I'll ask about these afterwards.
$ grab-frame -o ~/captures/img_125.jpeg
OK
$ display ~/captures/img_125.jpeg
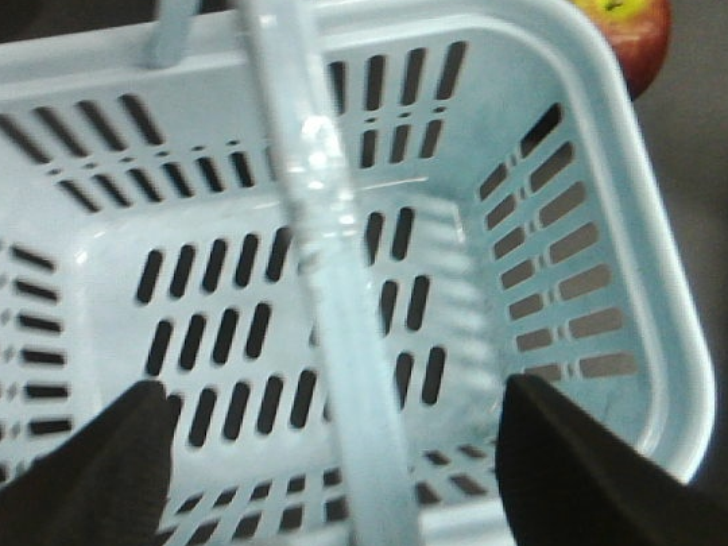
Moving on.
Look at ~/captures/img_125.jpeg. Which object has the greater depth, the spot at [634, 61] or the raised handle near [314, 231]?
The spot at [634, 61].
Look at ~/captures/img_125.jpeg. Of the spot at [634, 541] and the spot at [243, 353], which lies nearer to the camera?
The spot at [634, 541].
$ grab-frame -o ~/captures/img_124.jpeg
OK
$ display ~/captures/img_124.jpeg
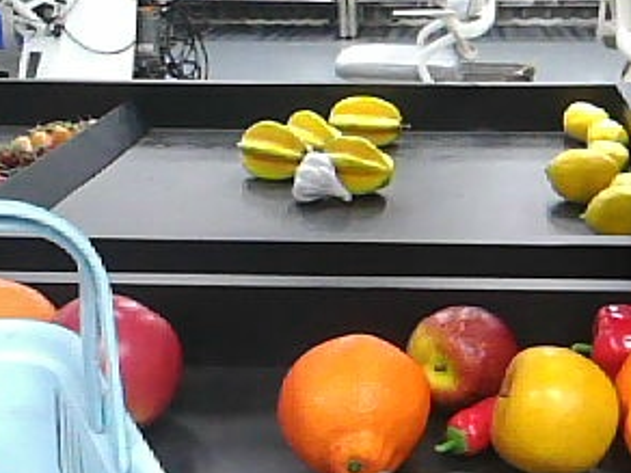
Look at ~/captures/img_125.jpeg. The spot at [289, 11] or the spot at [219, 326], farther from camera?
The spot at [219, 326].
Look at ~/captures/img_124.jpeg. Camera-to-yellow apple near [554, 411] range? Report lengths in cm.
61.7 centimetres.
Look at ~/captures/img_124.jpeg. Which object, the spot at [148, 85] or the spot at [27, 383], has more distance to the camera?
The spot at [148, 85].
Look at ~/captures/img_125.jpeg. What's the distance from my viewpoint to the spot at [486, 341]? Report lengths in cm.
36.4 centimetres.
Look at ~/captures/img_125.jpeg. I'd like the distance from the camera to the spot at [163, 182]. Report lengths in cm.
31.8 centimetres.
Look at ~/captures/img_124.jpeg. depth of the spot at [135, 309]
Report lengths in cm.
72.3 centimetres.
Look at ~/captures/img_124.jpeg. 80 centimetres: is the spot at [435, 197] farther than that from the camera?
Yes.
